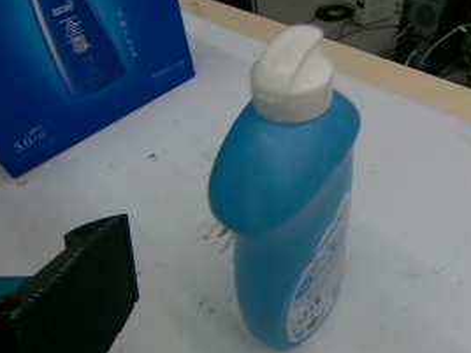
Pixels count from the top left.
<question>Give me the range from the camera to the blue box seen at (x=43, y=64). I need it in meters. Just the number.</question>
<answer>0.362</answer>
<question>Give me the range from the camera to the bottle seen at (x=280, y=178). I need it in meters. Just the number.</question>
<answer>0.151</answer>
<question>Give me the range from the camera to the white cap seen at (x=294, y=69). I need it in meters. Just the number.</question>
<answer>0.143</answer>
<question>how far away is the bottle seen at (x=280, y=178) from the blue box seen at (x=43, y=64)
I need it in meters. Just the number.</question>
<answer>0.331</answer>
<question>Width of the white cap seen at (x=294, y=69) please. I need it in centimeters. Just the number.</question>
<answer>3.1</answer>
